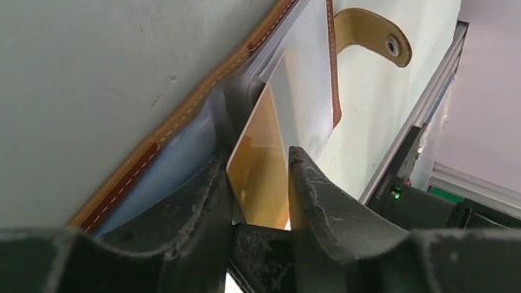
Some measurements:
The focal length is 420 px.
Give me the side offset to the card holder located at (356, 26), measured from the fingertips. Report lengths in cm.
right: 4.5
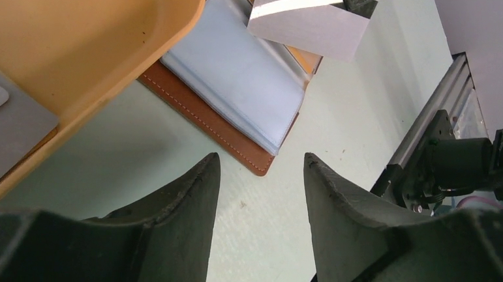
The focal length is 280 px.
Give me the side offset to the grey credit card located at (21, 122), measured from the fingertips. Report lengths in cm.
left: 9.7
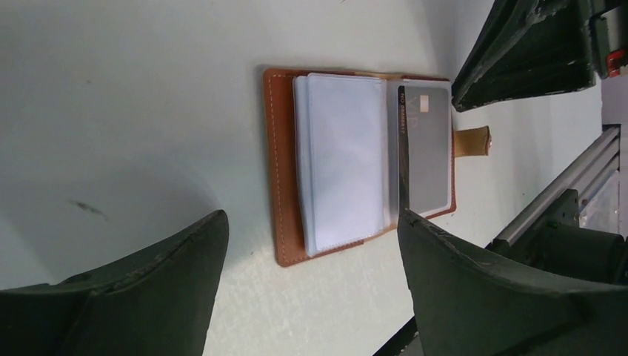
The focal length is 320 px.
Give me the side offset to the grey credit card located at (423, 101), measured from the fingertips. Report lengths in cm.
right: 7.5
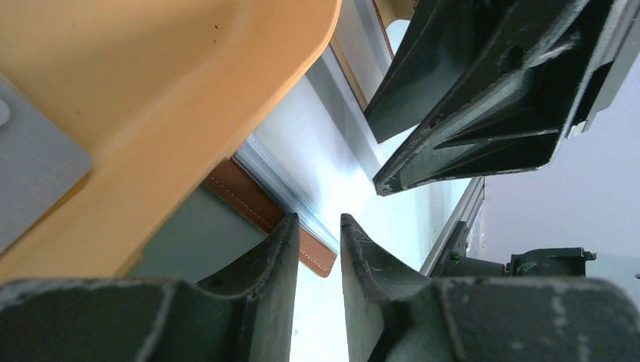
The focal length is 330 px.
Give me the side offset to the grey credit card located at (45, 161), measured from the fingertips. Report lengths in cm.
left: 5.8
